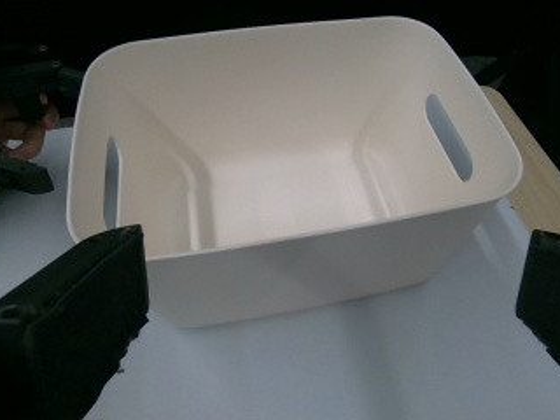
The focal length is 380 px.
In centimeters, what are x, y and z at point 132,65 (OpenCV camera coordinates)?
(-11.0, -10.7, 28.6)

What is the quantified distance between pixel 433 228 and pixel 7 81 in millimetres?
327

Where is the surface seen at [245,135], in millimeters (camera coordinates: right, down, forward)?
(-33, -72, 371)

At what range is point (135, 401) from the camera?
0.287m

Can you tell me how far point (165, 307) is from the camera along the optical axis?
0.252 m

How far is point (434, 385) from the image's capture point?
0.289m

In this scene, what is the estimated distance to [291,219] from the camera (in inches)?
14.57

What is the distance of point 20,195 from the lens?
0.386m

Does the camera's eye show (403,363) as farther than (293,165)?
No

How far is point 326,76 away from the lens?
0.331m

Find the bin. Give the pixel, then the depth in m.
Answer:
[308,270], 0.236 m

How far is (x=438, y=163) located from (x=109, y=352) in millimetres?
292

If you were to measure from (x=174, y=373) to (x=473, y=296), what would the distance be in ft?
0.848

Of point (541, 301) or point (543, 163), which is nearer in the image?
point (541, 301)

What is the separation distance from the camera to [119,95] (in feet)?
0.958

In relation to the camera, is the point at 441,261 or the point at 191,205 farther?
the point at 191,205

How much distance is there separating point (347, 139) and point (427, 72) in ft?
0.368

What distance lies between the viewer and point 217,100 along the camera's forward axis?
0.331m
